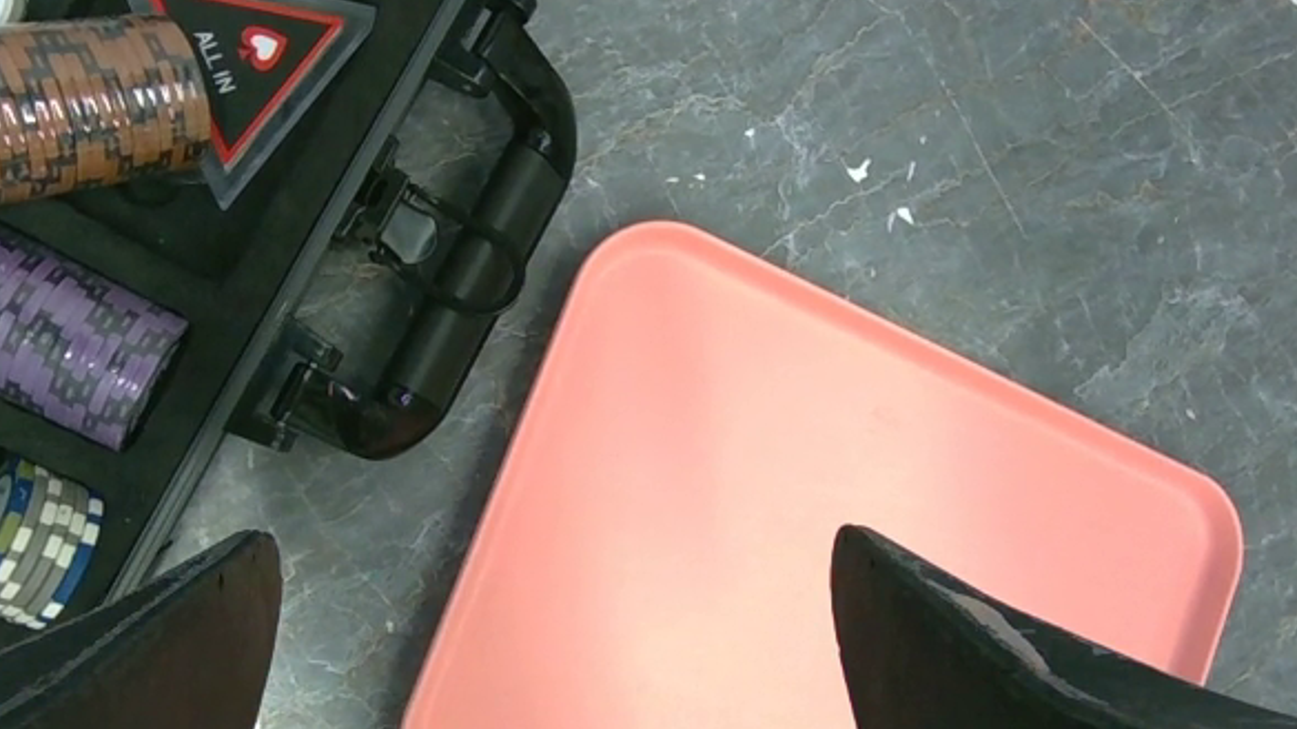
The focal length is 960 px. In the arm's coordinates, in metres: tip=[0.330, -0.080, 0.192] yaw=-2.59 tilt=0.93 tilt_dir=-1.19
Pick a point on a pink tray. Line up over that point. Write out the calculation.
Pink tray: at (628, 725)
Where the gripper would land: (436, 500)
Error right in the image ≈ 0.068 m
Error up in the image ≈ -0.082 m
Image right, in the arm's axes = (cos(yaw), sin(yaw)) = (cos(-2.59), sin(-2.59)) = (-0.852, -0.524)
Image up, in the arm's axes = (-sin(yaw), cos(yaw)) = (0.524, -0.852)
Move = error right × image right + error up × image up = 0.068 × (-0.852, -0.524) + (-0.082) × (0.524, -0.852) = (-0.101, 0.034) m
Target = tip + move = (0.330, -0.080) + (-0.101, 0.034) = (0.229, -0.046) m
Length of the move = √((-0.101)² + 0.034²) = 0.107 m
Lined up already (within 0.02 m)? 0.107 ≥ 0.02, so no
